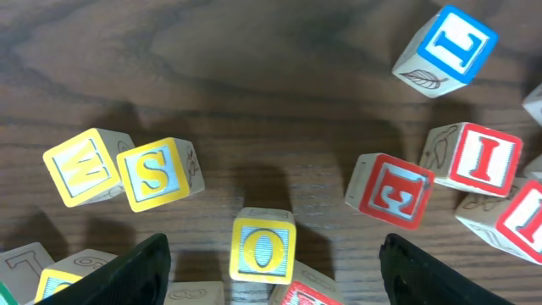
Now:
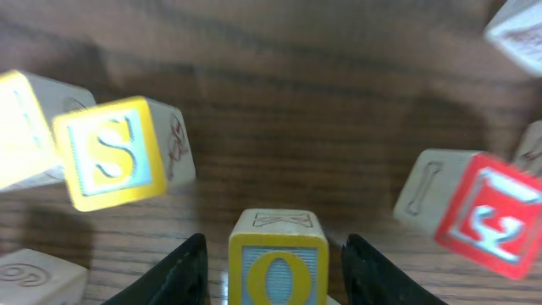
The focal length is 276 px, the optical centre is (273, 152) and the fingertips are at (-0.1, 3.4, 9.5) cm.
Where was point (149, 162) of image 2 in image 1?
[177, 176]
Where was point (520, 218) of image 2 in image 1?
[410, 191]
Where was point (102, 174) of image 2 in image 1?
[147, 186]
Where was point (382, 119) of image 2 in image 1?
[331, 136]
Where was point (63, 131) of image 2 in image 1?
[121, 162]
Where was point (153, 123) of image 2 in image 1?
[178, 152]
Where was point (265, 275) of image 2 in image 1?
[255, 245]
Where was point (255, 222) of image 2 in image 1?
[250, 213]
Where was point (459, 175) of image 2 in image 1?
[371, 168]
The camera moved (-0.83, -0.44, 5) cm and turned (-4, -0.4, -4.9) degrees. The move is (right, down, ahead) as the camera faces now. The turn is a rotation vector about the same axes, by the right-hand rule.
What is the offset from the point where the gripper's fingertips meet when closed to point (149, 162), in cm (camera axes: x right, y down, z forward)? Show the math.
Match in image 1: (177, 176)
Lens distortion: small
Without the rotation = (177, 176) rotated by (4, 0.4, 4.9) degrees = (179, 149)
Shift in x = 179 - 149 = 30 px
Pixels from centre = 179 - 273 = -94 px
Depth = (focal length * move right - pixels from centre * move ahead) / shift = (276 * (-0.83) - (-94) * 5) / 30 = (-229.08 - (-470)) / 30 = 240.92 / 30 = 8.0 cm
Right of the camera = (x - centre x) * depth / focal length = (149 - 273) * 8.0 / 276 = -3.6 cm
Down from the camera = (y - centre y) * depth / focal length = (162 - 152) * 8.0 / 276 = 0.3 cm
From the fingertips = (right, down, depth) - fingertips = (-3.6, 0.3, 8.0) - (-0.1, 3.4, 9.5) = (-3.5, -3.1, -1.5) cm
Between the fingers? no
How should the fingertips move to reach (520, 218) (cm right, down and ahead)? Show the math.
Match in image 1: (410, 191)
Lens distortion: small
Without the rotation = (410, 191) rotated by (4, 0.4, 4.9) degrees = (408, 183)
Shift in x = 408 - 520 = -112 px
Pixels from centre = 408 - 273 = 135 px
Depth = (focal length * move right - pixels from centre * move ahead) / shift = (276 * (-0.83) - 135 * 5) / (-112) = (-229.08 - 675) / (-112) = -904.08 / (-112) = 8.1 cm
Right of the camera = (x - centre x) * depth / focal length = (520 - 273) * 8.1 / 276 = 7.2 cm
Down from the camera = (y - centre y) * depth / focal length = (218 - 152) * 8.1 / 276 = 1.9 cm
From the fingertips = (right, down, depth) - fingertips = (7.2, 1.9, 8.1) - (-0.1, 3.4, 9.5) = (7.3, -1.5, -1.4) cm
Between the fingers? no
